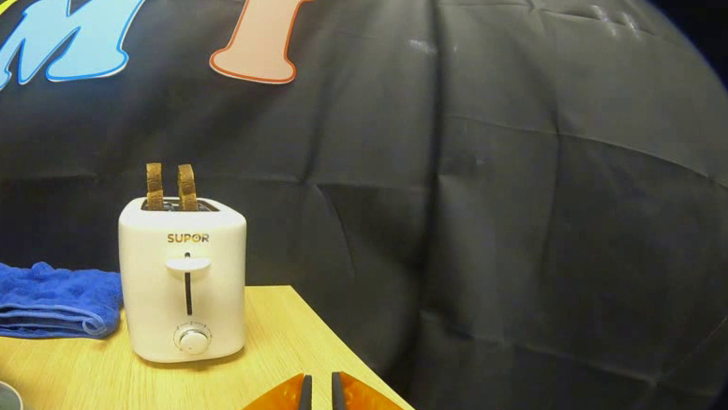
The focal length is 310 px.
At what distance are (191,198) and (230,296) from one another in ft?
0.433

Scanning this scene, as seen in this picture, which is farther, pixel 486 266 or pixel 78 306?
pixel 486 266

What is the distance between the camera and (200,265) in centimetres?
21.6

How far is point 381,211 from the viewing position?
51.8cm

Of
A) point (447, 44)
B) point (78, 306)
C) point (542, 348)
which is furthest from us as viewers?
point (447, 44)

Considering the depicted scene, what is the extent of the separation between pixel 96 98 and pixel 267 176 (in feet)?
1.082

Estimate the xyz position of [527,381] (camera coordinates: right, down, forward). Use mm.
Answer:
(246, 261, 310)

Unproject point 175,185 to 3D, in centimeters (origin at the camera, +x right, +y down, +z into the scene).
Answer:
(-28.5, -4.4, 39.9)

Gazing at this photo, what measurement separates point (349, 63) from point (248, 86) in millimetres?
210

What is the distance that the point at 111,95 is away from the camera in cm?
29.9

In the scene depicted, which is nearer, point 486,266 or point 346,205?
point 486,266

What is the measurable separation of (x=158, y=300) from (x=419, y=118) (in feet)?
1.605

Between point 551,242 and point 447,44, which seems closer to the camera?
point 551,242

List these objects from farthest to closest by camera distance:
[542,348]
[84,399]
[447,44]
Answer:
[447,44]
[542,348]
[84,399]

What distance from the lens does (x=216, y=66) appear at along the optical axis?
0.404 meters

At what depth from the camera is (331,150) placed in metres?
0.534

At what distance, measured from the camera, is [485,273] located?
1.279 ft

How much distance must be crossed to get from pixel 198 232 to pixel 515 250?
38.1 centimetres

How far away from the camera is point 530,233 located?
0.367 m

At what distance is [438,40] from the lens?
1.663 ft

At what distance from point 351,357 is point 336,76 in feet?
1.756

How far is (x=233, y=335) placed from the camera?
0.252 meters

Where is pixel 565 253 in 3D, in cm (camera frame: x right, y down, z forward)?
(27.2, 5.9, 33.3)
